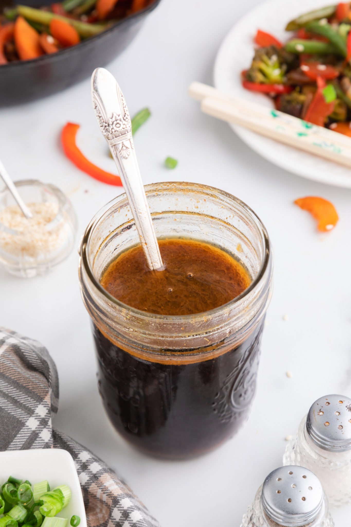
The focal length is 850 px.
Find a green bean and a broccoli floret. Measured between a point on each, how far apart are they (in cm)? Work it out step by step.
Green bean: pixel (48, 17), depth ≈ 63.0 cm
Broccoli floret: pixel (270, 65), depth ≈ 59.5 cm
Gap in the image plane ≈ 16.6 cm
Depth gap = 63.0 − 59.5 = 3.5 cm
Total distance = √(gap in the image plane² + depth gap²) = √(16.6² + 3.5²) = 17.0 cm
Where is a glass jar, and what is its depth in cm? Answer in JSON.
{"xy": [178, 351], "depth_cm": 37.3}
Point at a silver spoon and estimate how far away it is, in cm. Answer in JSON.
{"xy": [125, 156], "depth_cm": 35.6}
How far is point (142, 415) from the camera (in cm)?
41.8
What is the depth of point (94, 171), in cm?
55.8
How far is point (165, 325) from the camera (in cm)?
36.0
